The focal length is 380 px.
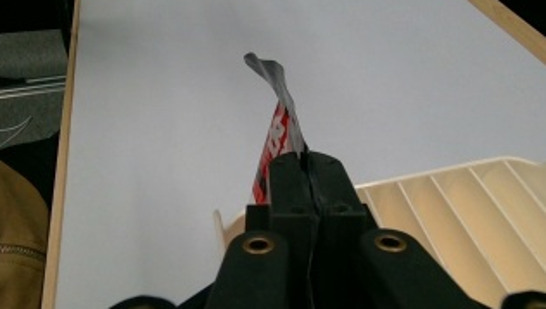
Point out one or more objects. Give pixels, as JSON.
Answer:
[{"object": "packet", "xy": [275, 135]}]

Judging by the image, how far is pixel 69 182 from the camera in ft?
0.994

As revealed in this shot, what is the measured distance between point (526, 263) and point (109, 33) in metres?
0.452

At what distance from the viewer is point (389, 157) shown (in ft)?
1.084

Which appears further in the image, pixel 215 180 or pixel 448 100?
pixel 448 100

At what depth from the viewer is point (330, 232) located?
0.079 meters

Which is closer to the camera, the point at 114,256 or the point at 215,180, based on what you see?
the point at 114,256

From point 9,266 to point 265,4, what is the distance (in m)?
0.398

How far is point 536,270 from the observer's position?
0.678 ft

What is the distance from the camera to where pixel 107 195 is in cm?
29.6

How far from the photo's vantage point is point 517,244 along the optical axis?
0.217m

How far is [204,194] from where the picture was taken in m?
0.299

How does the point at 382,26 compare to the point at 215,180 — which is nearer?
the point at 215,180

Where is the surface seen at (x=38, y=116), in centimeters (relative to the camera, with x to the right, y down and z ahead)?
(-77.5, -12.6, 123.2)

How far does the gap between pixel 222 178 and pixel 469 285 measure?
7.45 inches

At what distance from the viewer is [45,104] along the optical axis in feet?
4.169

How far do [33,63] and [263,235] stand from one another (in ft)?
5.346

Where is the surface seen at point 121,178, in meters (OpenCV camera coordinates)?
(-0.124, 0.020, 0.306)
